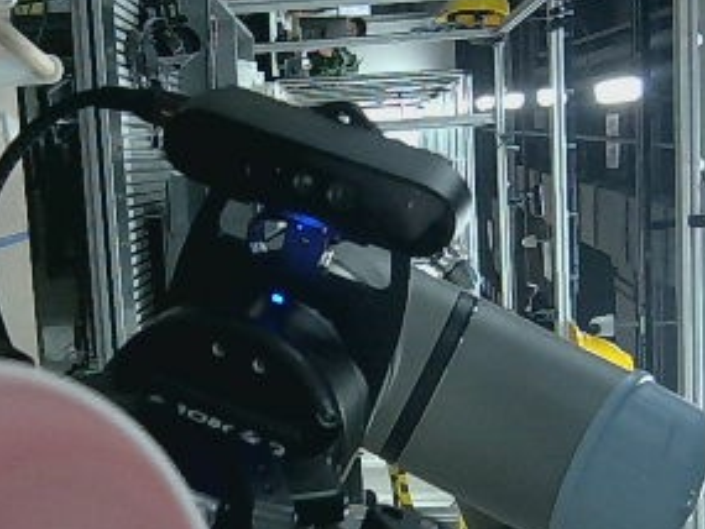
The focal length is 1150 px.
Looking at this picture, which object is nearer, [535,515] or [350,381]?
[350,381]

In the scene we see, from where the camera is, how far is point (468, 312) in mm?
416

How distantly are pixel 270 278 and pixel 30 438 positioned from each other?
12.6 cm

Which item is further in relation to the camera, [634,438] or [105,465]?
[634,438]

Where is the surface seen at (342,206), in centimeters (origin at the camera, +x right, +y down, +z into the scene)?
(-0.3, -1.6, 31.2)

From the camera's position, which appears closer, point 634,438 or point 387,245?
point 387,245

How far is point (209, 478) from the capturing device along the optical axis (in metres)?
0.280

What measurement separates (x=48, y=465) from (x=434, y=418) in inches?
8.62

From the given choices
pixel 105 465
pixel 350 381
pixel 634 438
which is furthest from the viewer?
pixel 634 438

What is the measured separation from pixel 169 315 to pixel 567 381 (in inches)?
6.64

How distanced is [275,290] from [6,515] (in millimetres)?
127

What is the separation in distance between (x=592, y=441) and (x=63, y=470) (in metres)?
0.241

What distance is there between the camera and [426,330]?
0.409 m

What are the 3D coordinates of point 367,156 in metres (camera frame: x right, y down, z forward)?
(0.004, -0.029, 0.309)

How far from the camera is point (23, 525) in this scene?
8.38 inches

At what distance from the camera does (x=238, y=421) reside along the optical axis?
0.980 ft

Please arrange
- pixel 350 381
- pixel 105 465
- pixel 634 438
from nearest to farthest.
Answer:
pixel 105 465 → pixel 350 381 → pixel 634 438

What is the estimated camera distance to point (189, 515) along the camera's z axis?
8.02 inches

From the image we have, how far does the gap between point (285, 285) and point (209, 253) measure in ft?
0.079

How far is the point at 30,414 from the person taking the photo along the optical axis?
7.95 inches

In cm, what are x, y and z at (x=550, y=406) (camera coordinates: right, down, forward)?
(6.9, 5.0, 40.9)

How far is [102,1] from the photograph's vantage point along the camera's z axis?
179.9 centimetres

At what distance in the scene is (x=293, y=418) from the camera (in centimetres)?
29.6
